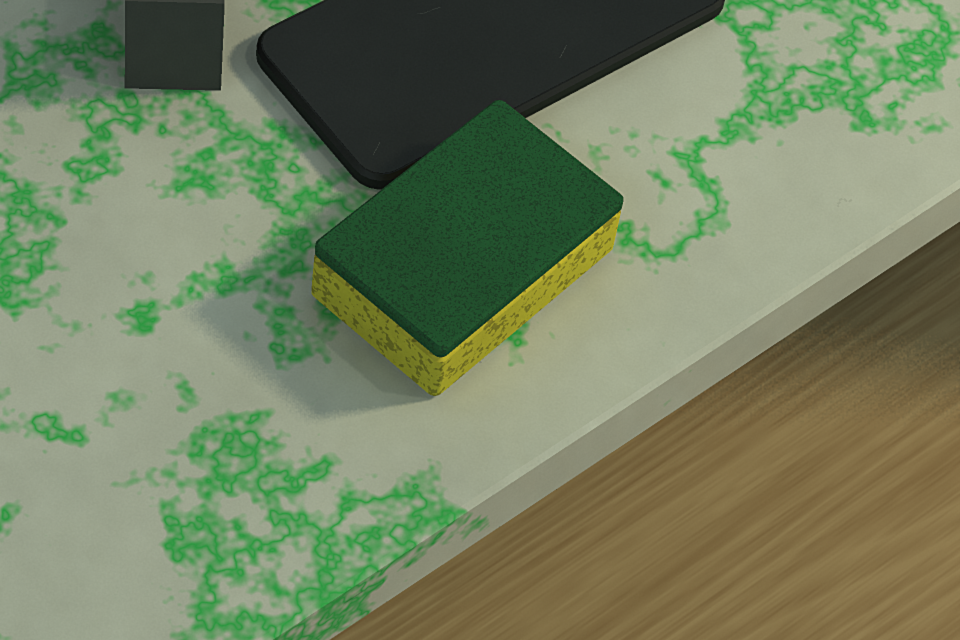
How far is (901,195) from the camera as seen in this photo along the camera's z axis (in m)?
1.082

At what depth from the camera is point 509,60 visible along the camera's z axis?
42.88 inches

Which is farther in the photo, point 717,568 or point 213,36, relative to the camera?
point 717,568

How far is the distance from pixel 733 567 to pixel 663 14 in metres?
0.708

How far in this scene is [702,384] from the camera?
1.057 meters

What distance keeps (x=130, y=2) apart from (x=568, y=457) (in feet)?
0.686

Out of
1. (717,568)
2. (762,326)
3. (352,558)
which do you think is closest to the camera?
(352,558)

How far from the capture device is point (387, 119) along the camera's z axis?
1.069 metres

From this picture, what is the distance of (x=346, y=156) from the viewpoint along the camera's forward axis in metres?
1.060

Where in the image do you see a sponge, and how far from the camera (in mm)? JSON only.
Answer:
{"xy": [465, 246], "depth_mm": 1016}

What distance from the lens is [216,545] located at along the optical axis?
0.978 m

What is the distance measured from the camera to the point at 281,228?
1.050 m

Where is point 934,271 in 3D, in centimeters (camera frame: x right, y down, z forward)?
(27.5, -2.9, 189.7)

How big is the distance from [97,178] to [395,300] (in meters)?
0.122

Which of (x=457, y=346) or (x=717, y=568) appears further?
(x=717, y=568)

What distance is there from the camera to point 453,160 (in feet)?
3.397

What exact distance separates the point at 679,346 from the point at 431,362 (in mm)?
89

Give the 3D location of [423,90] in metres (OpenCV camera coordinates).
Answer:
(-0.019, -0.079, 1.078)
